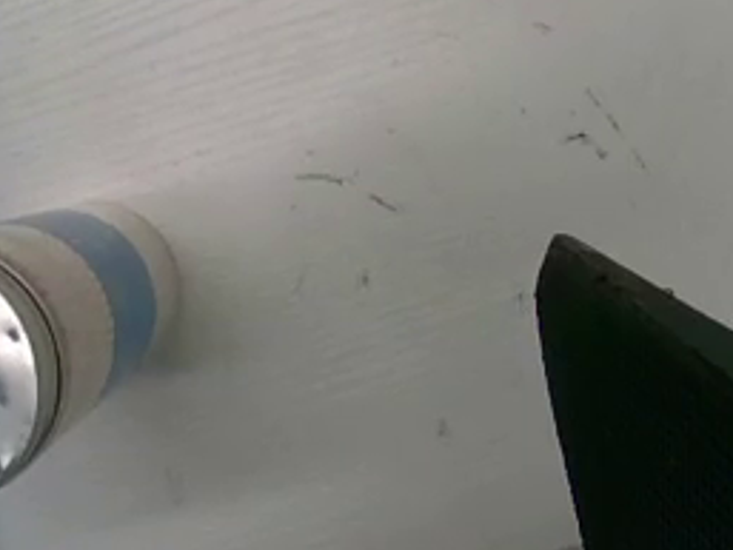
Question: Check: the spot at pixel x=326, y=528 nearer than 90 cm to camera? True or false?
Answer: True

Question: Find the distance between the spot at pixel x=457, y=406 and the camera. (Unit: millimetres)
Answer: 384 mm

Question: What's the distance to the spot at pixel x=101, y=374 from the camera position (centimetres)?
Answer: 27.9 cm

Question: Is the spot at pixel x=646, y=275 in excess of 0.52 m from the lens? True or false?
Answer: False

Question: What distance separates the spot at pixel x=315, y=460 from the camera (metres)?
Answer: 0.387 m

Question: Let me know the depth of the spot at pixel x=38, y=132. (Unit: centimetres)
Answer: 37.4 cm

